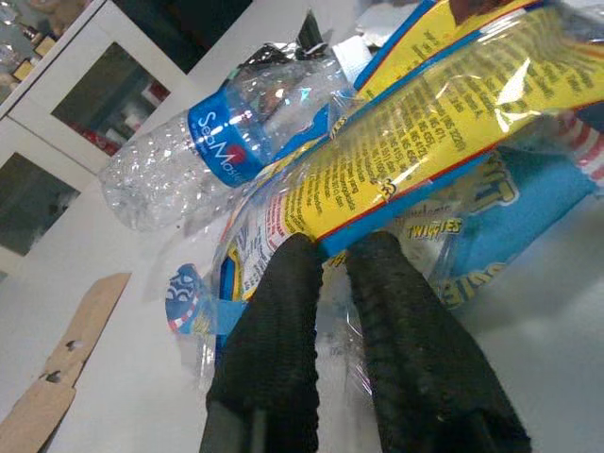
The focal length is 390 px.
Distance of the crushed bottle at pixel (x=212, y=152) from the lens, in cm? Leave out the unit.
18.3
Say the depth of the point at (x=16, y=119). Give it in cm. Leave out the unit.
85.4
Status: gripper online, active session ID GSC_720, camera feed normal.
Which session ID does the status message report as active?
The active session ID is GSC_720.
Is the point at (x=110, y=370) more distant from the camera than 9 cm? True or false?
true
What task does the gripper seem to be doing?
Picking up or sorting rubbish
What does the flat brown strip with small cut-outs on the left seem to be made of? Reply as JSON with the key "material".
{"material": "cardboard"}
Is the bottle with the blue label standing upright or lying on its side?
Lying on its side
